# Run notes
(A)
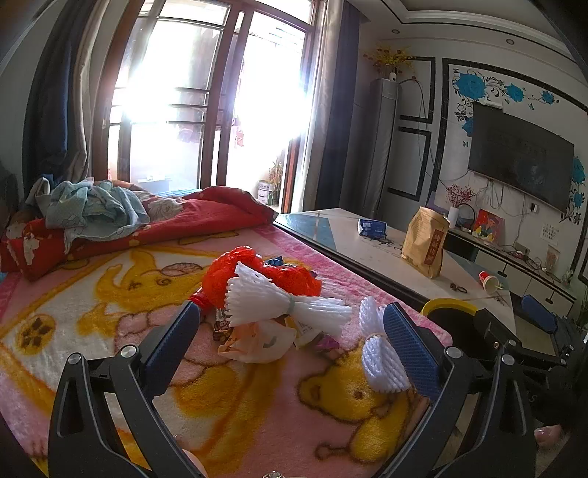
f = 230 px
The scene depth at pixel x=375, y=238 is 3.7 feet.
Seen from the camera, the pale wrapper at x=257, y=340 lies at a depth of 0.7 feet.
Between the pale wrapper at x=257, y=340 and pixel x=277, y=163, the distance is 9.7 feet.
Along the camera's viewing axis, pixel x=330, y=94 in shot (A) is 5.5 feet out.
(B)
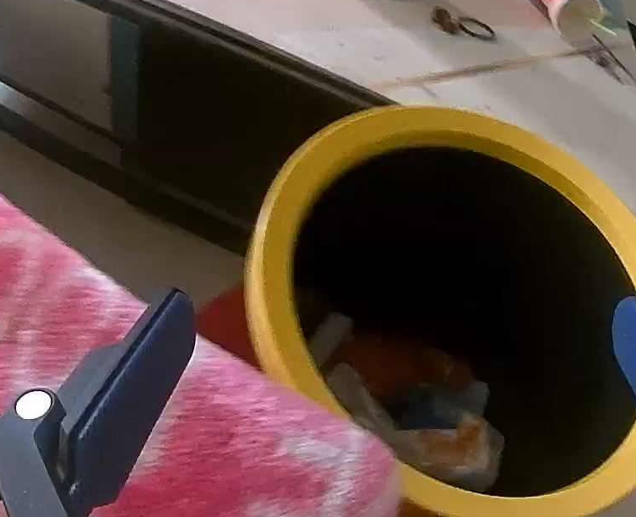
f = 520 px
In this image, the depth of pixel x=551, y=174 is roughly 1.1 feet.
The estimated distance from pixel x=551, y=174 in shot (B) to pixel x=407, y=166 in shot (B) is 0.3 feet.
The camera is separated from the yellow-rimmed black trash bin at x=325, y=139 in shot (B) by 1.0 feet.
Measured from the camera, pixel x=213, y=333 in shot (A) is 0.8 feet away.
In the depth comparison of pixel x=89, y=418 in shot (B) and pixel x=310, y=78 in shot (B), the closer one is pixel x=89, y=418 in shot (B).
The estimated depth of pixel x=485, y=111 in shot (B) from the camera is 1.6 feet.
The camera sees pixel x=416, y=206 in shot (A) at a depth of 7.3 feet.
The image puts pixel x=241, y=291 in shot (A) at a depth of 0.7 feet.
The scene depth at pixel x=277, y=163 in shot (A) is 9.6 feet.
